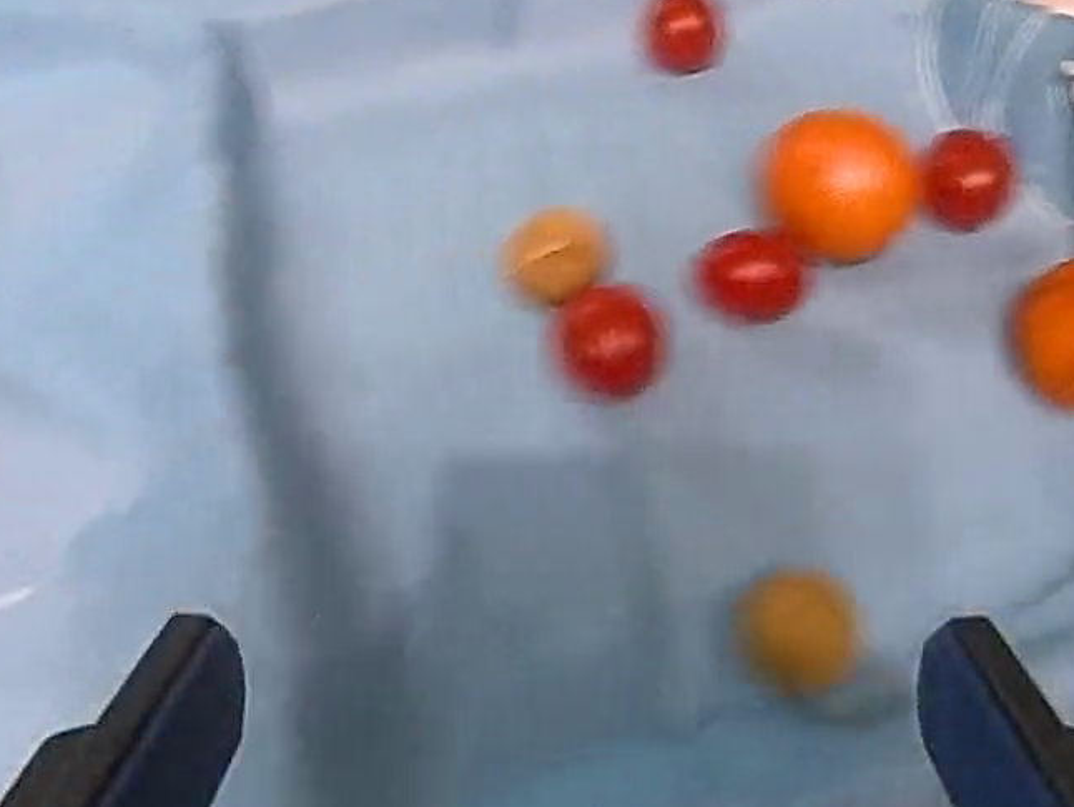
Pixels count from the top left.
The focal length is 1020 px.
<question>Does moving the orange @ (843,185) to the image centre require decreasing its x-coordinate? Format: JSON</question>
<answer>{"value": "yes"}</answer>
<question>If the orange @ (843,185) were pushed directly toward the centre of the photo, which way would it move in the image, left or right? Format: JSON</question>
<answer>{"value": "left"}</answer>
